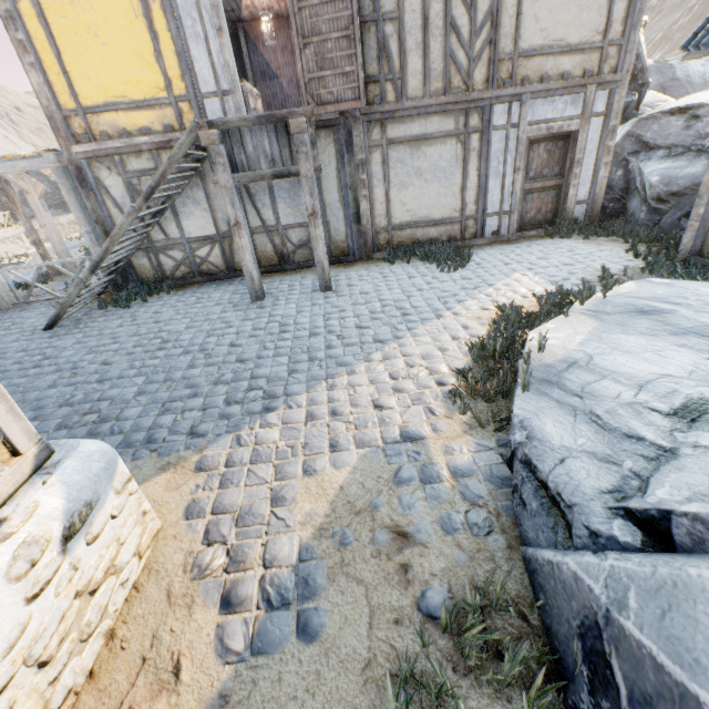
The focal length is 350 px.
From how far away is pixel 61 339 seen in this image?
655 cm

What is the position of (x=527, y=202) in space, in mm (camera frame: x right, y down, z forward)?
(4153, -3649, 8492)

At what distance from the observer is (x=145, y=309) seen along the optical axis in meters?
7.45

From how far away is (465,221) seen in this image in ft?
28.0

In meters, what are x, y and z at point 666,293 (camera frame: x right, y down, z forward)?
(4.01, -0.79, 4.56)

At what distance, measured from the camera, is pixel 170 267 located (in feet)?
27.7

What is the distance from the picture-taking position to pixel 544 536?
7.20ft

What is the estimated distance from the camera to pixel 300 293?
724 cm

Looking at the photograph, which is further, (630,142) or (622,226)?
(630,142)

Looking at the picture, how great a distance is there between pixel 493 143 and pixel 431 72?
76.5 inches

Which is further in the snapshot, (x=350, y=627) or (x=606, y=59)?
(x=606, y=59)

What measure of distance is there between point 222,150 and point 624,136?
962cm

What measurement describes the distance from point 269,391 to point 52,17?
7.88 m

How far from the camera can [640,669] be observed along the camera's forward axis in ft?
4.42

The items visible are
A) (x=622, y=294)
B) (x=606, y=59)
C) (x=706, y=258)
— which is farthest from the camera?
(x=606, y=59)

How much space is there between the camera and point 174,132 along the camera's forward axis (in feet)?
23.4

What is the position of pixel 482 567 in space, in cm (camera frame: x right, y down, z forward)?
(83, 139, 230)

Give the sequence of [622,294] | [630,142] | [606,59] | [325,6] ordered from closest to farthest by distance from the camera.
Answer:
[622,294] < [325,6] < [606,59] < [630,142]

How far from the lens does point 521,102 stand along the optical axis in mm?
7391

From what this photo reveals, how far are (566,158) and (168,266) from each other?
9.58 metres

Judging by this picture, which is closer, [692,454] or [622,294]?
[692,454]

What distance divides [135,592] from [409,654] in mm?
1857

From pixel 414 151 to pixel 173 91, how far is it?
194 inches
